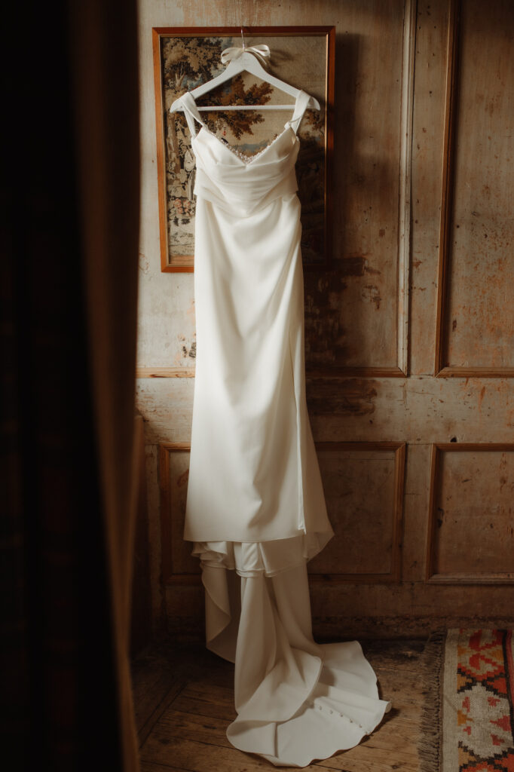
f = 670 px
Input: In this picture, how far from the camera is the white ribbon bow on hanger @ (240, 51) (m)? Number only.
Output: 2.00
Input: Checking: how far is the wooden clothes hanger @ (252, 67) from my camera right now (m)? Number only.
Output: 2.00
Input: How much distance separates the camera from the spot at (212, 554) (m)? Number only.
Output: 2.03
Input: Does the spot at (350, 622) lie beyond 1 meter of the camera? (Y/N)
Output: Y
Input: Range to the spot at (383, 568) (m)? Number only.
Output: 2.30
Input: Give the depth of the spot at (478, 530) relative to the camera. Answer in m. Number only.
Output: 2.29
